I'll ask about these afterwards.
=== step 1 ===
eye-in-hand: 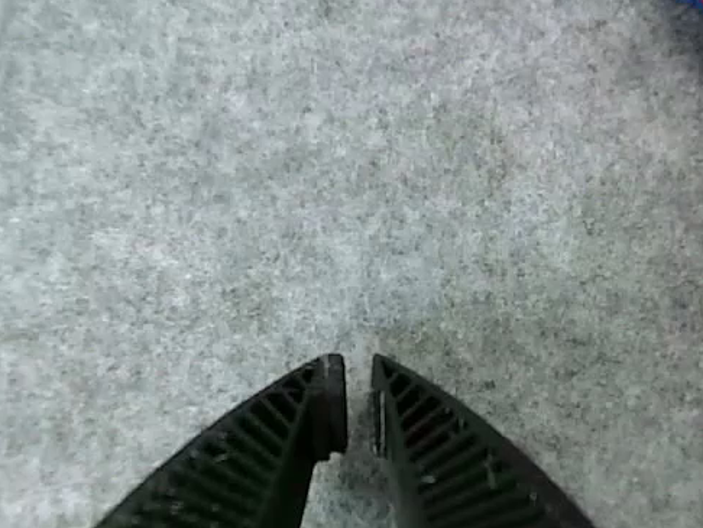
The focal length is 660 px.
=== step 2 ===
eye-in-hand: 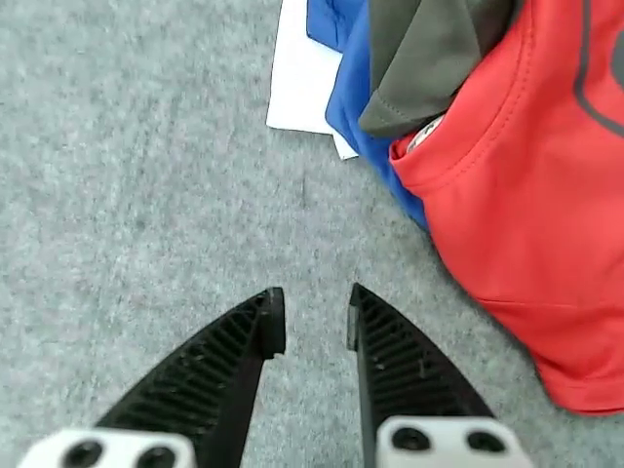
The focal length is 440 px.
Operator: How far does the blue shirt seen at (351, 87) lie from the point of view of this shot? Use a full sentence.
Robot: The blue shirt seen at (351, 87) appears at a camera distance of 8.3 inches.
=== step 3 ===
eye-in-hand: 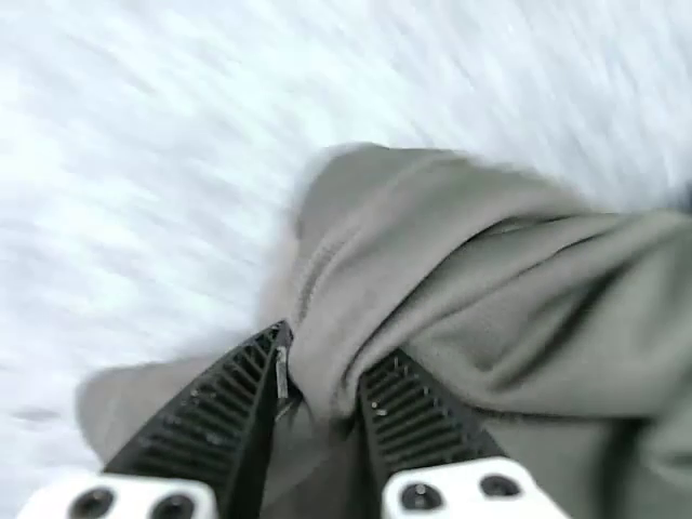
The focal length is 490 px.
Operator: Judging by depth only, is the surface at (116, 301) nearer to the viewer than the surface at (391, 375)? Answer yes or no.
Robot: No
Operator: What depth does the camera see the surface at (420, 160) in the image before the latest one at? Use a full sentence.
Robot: Relative to the camera, the surface at (420, 160) in the image before the latest one sits at a depth of 8.1 inches.
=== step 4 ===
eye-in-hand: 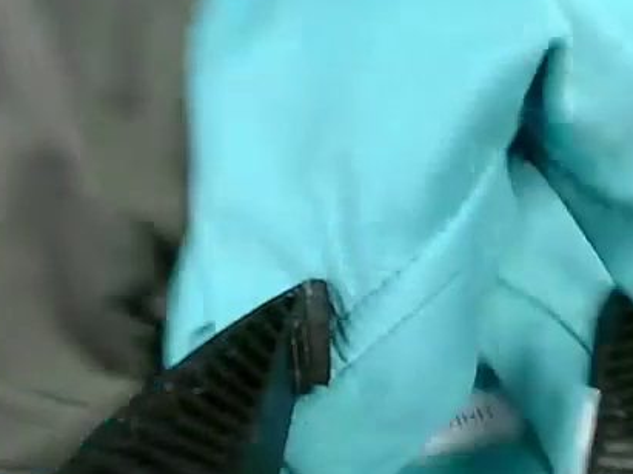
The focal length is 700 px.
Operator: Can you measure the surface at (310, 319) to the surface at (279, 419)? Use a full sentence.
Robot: The vector from the surface at (310, 319) to the surface at (279, 419) has a length of 0.7 inches.
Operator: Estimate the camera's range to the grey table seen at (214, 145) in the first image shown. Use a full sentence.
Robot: The grey table seen at (214, 145) in the first image shown appears at a camera distance of 7.2 inches.
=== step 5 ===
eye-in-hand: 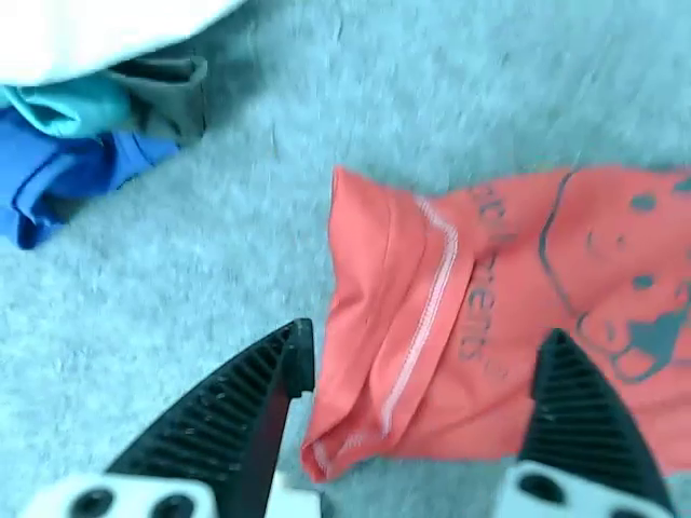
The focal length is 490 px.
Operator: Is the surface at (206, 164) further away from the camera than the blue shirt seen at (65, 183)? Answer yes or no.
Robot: Yes
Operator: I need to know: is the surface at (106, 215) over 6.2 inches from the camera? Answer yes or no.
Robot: Yes
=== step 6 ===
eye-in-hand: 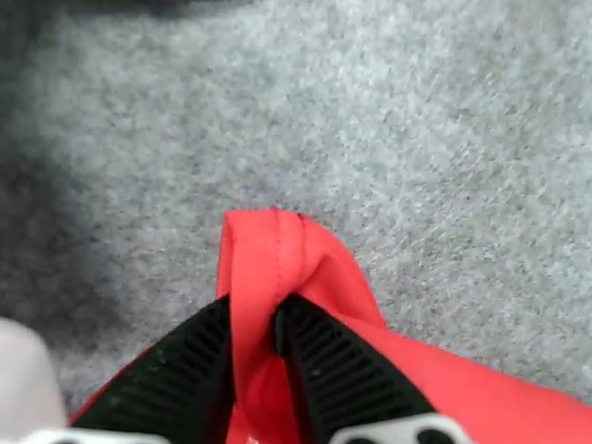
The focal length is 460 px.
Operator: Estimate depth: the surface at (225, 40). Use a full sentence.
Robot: The surface at (225, 40) has a depth from the camera of 4.2 inches.
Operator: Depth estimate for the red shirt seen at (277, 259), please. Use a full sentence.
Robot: The distance between the lens and the red shirt seen at (277, 259) is 4.5 inches.
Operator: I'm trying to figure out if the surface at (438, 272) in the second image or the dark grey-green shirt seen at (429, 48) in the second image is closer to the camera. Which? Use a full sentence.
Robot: From the camera's viewpoint, the closer of the surface at (438, 272) in the second image and the dark grey-green shirt seen at (429, 48) in the second image is the dark grey-green shirt seen at (429, 48) in the second image.
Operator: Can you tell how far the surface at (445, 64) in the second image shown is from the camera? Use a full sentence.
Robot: The distance between the camera and the surface at (445, 64) in the second image shown comes out to 7.2 inches.
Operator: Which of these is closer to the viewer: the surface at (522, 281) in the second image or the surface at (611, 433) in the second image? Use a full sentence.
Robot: Measured from the camera, the closer of the surface at (522, 281) in the second image and the surface at (611, 433) in the second image is the surface at (522, 281) in the second image.
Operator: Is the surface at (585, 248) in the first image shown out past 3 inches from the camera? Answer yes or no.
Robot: Yes
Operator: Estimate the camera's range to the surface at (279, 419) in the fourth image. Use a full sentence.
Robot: The picture puts the surface at (279, 419) in the fourth image at a depth of 4.4 inches.
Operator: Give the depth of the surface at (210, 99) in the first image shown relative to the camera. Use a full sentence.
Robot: The picture puts the surface at (210, 99) in the first image shown at a depth of 7.3 inches.
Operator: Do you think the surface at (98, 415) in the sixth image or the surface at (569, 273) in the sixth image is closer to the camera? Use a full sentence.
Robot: Comparing the surface at (98, 415) in the sixth image with the surface at (569, 273) in the sixth image, the nearer to the camera is the surface at (98, 415) in the sixth image.
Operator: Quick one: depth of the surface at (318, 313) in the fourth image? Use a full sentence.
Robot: From the lens, the surface at (318, 313) in the fourth image is about 4.9 inches away.
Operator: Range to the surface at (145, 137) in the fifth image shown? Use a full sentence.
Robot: The distance from the camera to the surface at (145, 137) in the fifth image shown is 9.1 inches.
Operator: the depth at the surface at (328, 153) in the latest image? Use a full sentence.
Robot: From the look of it, the surface at (328, 153) in the latest image is 4.6 inches from the camera.
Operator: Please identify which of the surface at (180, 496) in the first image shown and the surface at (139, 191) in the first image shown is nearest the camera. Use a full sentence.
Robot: Of the surface at (180, 496) in the first image shown and the surface at (139, 191) in the first image shown, the lower depth value goes to the surface at (180, 496) in the first image shown.
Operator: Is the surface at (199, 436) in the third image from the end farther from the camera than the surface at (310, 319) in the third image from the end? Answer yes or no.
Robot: No
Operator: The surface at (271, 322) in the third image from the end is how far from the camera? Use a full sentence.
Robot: Along the camera's viewing axis, the surface at (271, 322) in the third image from the end is 4.7 inches out.
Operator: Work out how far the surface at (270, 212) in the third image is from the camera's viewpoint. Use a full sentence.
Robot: Looking through the camera, the surface at (270, 212) in the third image is about 6.9 inches away.
